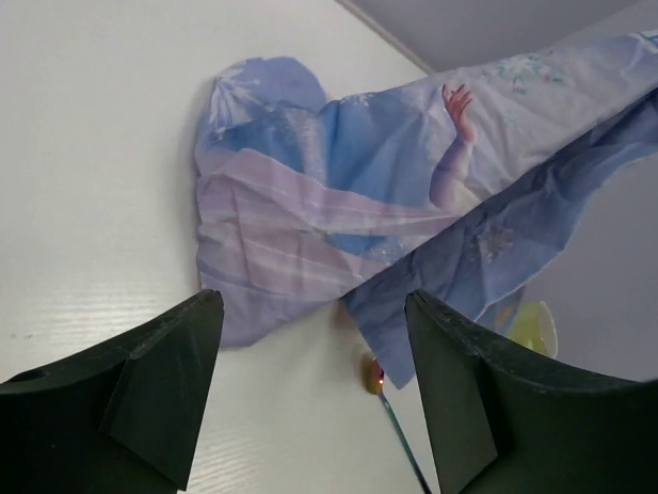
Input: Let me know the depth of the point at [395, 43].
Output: Looks like 0.749 m.
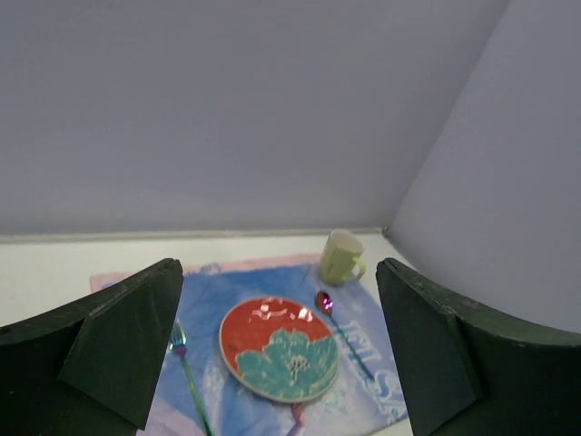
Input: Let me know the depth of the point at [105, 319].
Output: Looks like 0.091 m.
